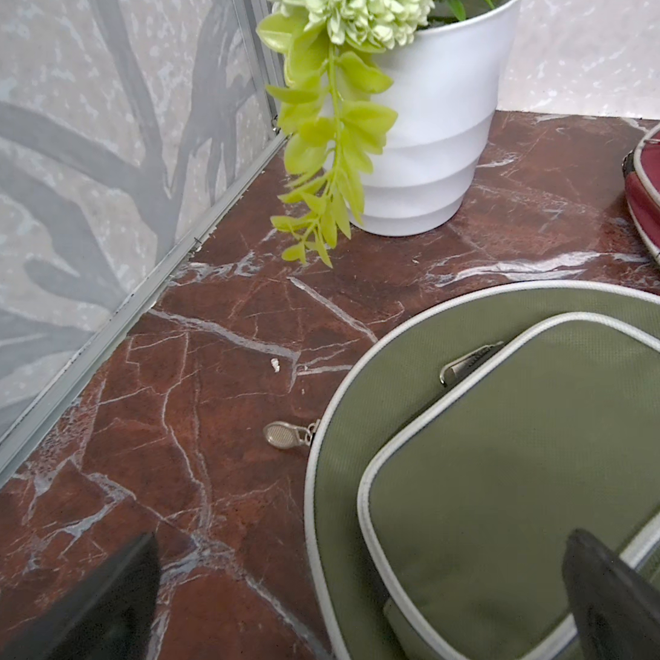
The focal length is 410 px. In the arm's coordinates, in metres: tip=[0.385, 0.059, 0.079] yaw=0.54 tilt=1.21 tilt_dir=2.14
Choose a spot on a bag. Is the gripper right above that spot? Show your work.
Bag: pixel (553, 408)
Spot straight below the gripper: (372, 600)
Gap right in the image ~ 0.077 m
Gap up in the image ~ 0.063 m
Image right, in the arm's axes = (cos(yaw), sin(yaw)) = (cos(0.54), sin(0.54)) = (0.858, 0.514)
Image up, in the arm's axes = (-sin(yaw), cos(yaw)) = (-0.514, 0.858)
Move = gap right * image right + gap up * image up = 0.077 * (0.858, 0.514) + 0.063 * (-0.514, 0.858) = (0.034, 0.094) m
New position = tip + move = (0.385, 0.059) + (0.034, 0.094) = (0.419, 0.153) m
Length of the move = sqrt(0.034**2 + 0.094**2) = 0.100 m
Lined up (within 0.02 m)? 0.100 >= 0.02, so no
